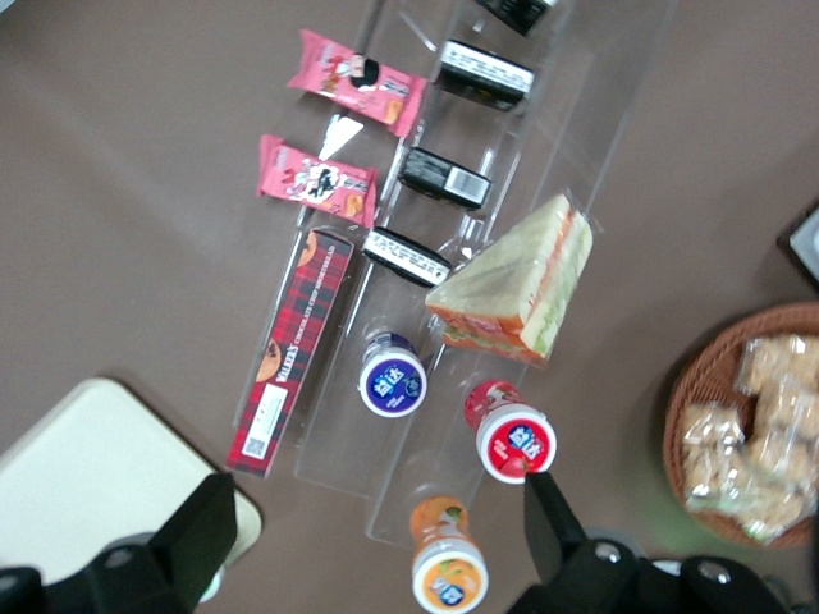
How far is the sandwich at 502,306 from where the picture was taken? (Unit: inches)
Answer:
12.3
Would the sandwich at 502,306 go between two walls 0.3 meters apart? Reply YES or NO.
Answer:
YES
